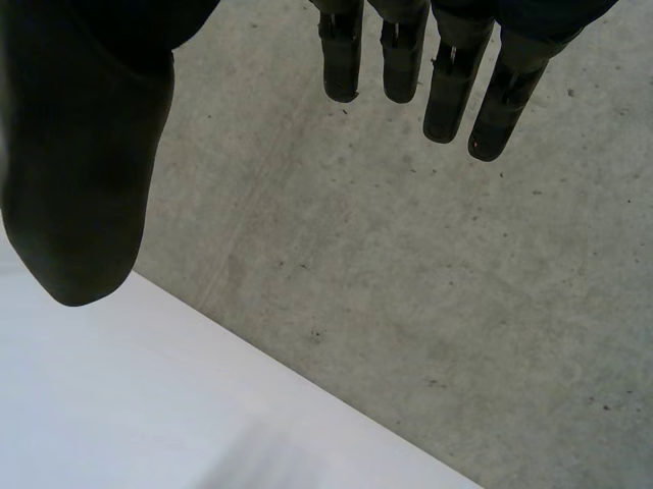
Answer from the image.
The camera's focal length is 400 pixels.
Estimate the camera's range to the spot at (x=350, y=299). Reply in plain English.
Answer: Looks like 66.6 centimetres.
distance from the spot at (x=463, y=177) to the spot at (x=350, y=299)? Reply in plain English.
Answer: Approximately 26.3 centimetres.
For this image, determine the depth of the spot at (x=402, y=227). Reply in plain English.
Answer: Looks like 64.3 centimetres.
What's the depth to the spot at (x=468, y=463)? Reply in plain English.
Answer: 63.8 centimetres, roughly.
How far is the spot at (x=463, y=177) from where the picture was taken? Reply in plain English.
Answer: Somewhere near 62.0 centimetres.
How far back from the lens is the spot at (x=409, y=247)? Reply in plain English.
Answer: 64.2 centimetres.
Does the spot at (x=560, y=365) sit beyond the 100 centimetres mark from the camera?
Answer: No
